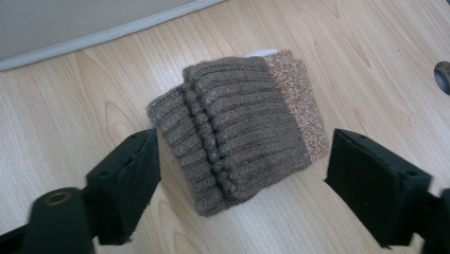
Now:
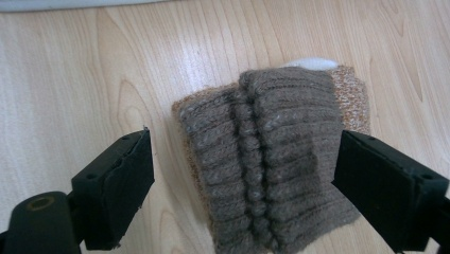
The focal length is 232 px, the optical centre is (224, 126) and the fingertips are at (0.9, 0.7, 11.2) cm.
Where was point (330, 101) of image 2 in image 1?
[264, 77]
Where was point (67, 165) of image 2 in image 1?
[73, 179]
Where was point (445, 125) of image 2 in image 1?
[397, 83]
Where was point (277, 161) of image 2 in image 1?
[221, 125]
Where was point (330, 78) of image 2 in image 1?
[262, 60]
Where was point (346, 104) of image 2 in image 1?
[282, 77]
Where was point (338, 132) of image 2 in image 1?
[277, 101]
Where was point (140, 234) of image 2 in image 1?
[144, 225]
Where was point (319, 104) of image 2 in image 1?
[253, 80]
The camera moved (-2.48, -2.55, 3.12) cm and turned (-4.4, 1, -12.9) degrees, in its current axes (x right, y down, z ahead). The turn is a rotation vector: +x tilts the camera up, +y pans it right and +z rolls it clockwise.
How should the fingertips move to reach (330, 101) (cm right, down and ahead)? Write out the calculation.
In image 1: (264, 77)
Lens distortion: small
With the camera's turn undone = (264, 77) rotated by (4.4, -1, 12.9) degrees = (273, 68)
Shift in x = 273 - 330 = -57 px
Pixels from centre = 273 - 224 = 49 px
Depth = (focal length * move right - pixels from centre * move ahead) / shift = (232 * (-2.48) - 49 * 3.12) / (-57) = (-575.36 - 152.88) / (-57) = -728.24 / (-57) = 12.8 cm
Right of the camera = (x - centre x) * depth / focal length = (330 - 224) * 12.8 / 232 = 5.8 cm
Down from the camera = (y - centre y) * depth / focal length = (101 - 126) * 12.8 / 232 = -1.4 cm
From the fingertips = (right, down, depth) - fingertips = (5.8, -1.4, 12.8) - (0.9, 0.7, 11.2) = (4.9, -2.1, 1.6) cm
Between the fingers? no
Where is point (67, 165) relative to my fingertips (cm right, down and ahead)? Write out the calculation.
In image 1: (73, 179)
Lens distortion: small
With the camera's turn undone = (73, 179) rotated by (4.4, -1, 12.9) degrees = (62, 126)
Shift in y = 126 - 165 = -39 px
Pixels from centre = 126 - 126 = 0 px
Depth = (focal length * move down - pixels from centre * move ahead) / shift = (232 * (-2.55) - 0 * 3.12) / (-39) = (-591.6 - 0) / (-39) = -591.6 / (-39) = 15.2 cm
Right of the camera = (x - centre x) * depth / focal length = (67 - 224) * 15.2 / 232 = -10.3 cm
Down from the camera = (y - centre y) * depth / focal length = (165 - 126) * 15.2 / 232 = 2.6 cm
From the fingertips = (right, down, depth) - fingertips = (-10.3, 2.6, 15.2) - (0.9, 0.7, 11.2) = (-11.2, 1.9, 4.0) cm
Between the fingers? no
